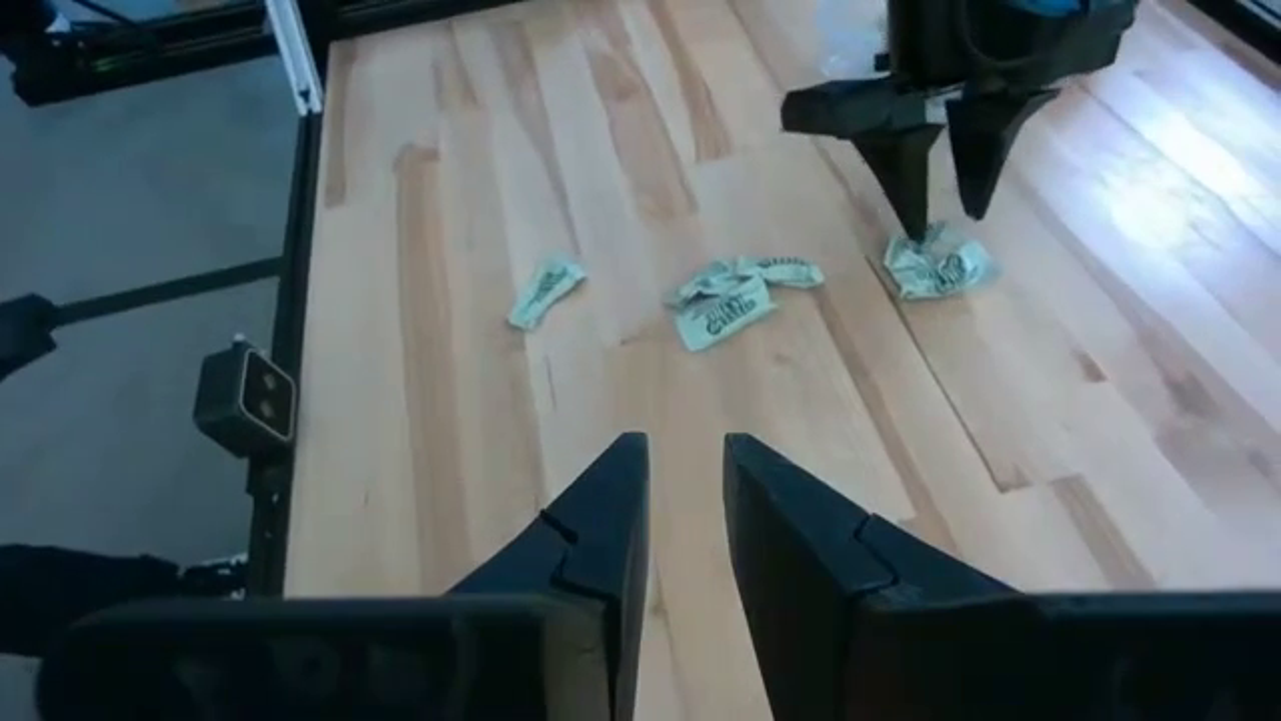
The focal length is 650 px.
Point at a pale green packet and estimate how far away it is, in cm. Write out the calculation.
Pixel: (557, 273)
Endpoints: (511, 323), (573, 261)
Span in the image = √((573 - 511)² + (323 - 261)²) = 88 px
Physical span ≈ 5.9 cm
Depth = focal length · physical span / span in the image = 650 · 5.9 / 88 = 43.6 cm
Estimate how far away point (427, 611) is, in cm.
3.5
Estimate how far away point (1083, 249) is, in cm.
40.2
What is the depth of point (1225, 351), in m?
0.354
